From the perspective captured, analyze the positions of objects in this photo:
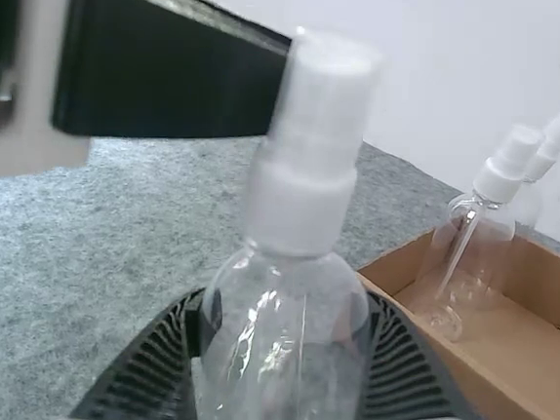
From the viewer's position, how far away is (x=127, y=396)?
85 mm

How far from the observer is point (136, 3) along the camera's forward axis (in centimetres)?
6.6

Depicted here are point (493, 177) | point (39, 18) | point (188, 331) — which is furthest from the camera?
point (493, 177)

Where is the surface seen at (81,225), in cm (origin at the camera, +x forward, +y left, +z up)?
(35.4, 15.5, -1.2)

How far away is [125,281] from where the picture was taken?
1.009 feet

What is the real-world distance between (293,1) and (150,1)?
644mm

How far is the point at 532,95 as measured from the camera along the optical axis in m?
0.434

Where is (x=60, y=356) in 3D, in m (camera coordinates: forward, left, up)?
(0.251, 0.121, -0.081)

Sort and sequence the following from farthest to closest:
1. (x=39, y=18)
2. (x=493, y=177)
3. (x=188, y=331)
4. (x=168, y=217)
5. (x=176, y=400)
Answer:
(x=168, y=217) → (x=493, y=177) → (x=188, y=331) → (x=176, y=400) → (x=39, y=18)

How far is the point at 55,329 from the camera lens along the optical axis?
0.265 m

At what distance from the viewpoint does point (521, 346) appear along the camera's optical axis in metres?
0.297

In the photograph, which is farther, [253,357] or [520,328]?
[520,328]

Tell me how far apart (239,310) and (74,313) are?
0.211 metres

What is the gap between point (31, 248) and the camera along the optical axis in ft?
1.061

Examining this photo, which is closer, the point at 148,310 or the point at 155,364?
the point at 155,364

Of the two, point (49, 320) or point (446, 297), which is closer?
point (49, 320)

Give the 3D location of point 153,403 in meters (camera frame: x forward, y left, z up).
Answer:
(0.086, 0.024, -0.037)

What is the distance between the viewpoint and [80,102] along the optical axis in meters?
0.069

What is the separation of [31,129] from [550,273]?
1.116ft

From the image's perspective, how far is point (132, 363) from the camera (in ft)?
0.304

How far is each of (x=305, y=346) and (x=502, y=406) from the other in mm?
147

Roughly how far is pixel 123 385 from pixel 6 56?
6.1cm

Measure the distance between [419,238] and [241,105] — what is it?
0.272 meters
